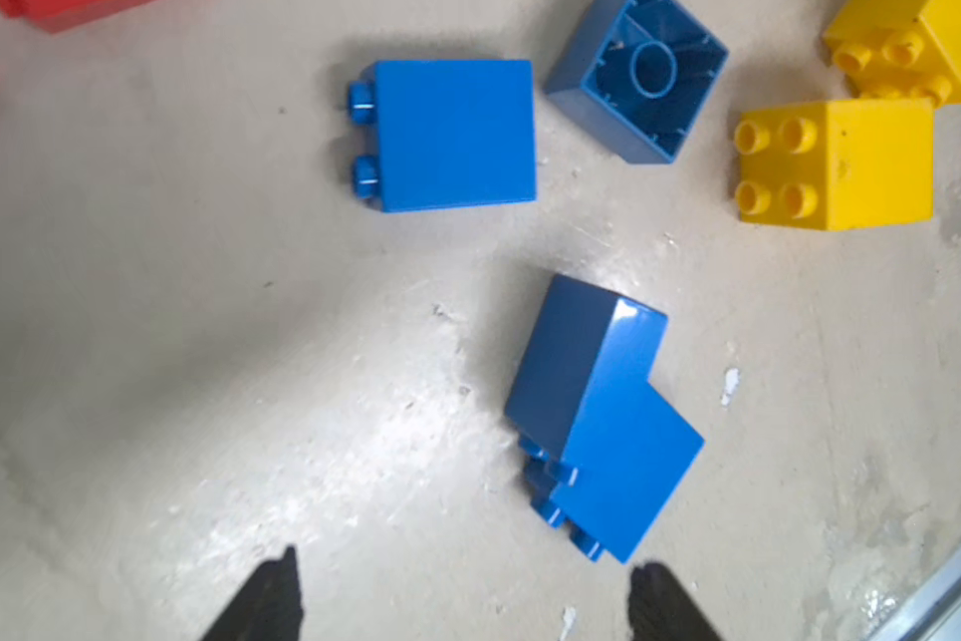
To set a cup at the far left of the pair in the image, next to which object should it go, the hollow-side-up blue lego at pixel (636, 72) or the yellow brick at pixel (836, 162)?
the hollow-side-up blue lego
If I crop a thin strip at a time from the right side, which of the yellow brick at pixel (836, 162) or the blue brick at pixel (610, 446) stays in the picture longer?
the blue brick
Would a block dropped immediately to the image-left of the hollow-side-up blue lego at pixel (636, 72) crowd the space between the hollow-side-up blue lego at pixel (636, 72) and the yellow lego at pixel (935, 13)?
no
If the frame were rotated by two half-turns, where would the yellow lego at pixel (935, 13) sit relative to the blue brick at pixel (610, 446), right or left?
right
Which of the yellow lego at pixel (935, 13) or the blue brick at pixel (610, 446) sits with a smaller gap to the image's lower border?
the blue brick
